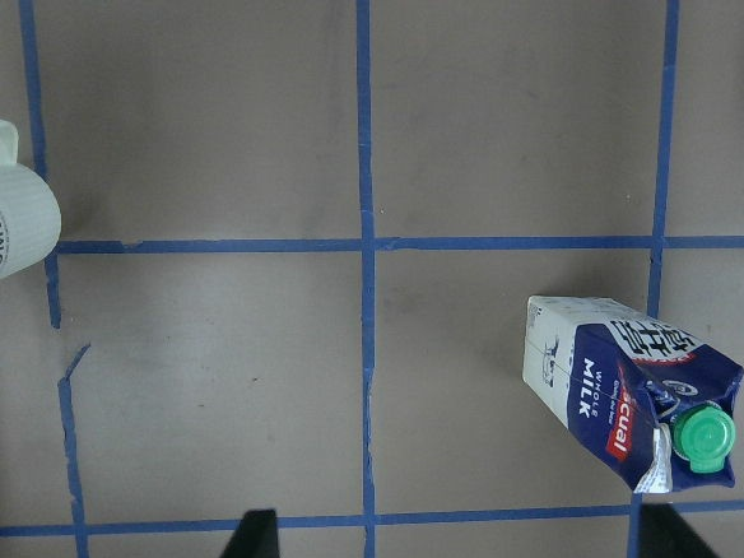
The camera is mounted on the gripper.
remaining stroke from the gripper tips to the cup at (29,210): 9.5 in
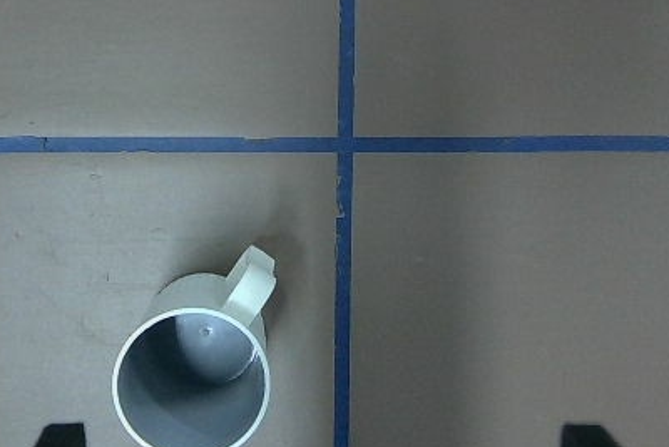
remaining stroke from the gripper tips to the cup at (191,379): 12.9 in
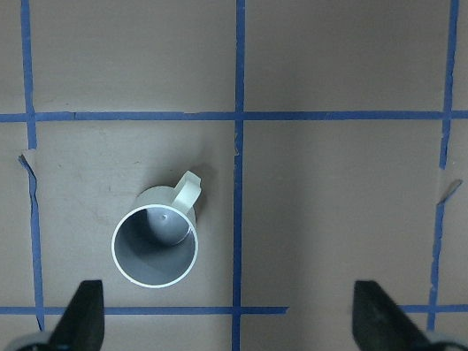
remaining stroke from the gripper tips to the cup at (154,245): 11.7 in
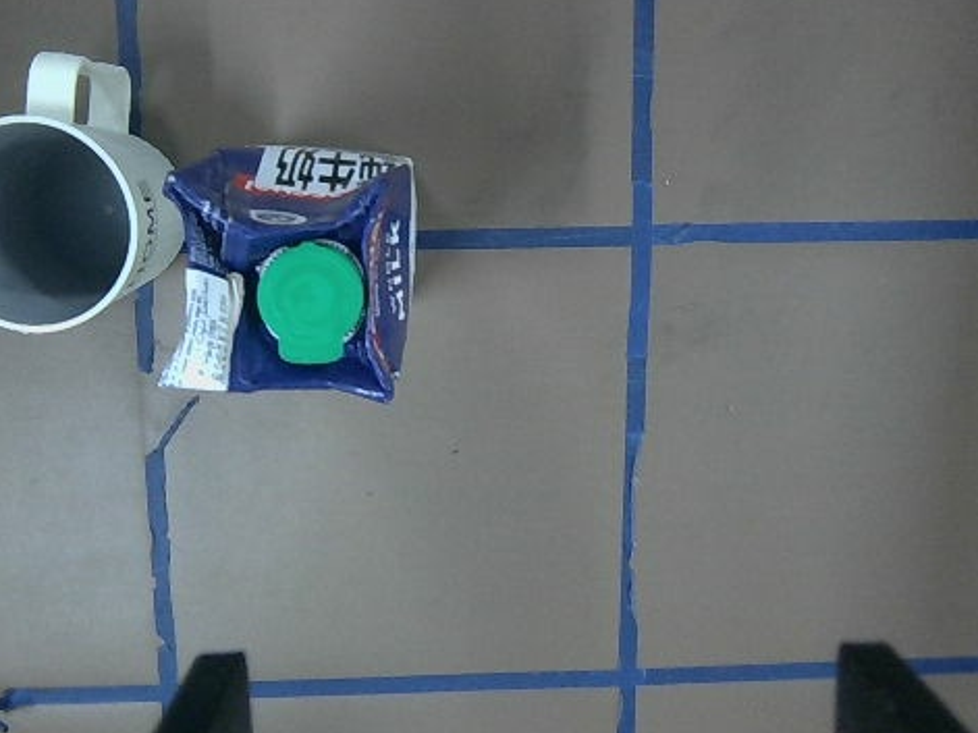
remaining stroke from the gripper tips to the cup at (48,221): 12.1 in
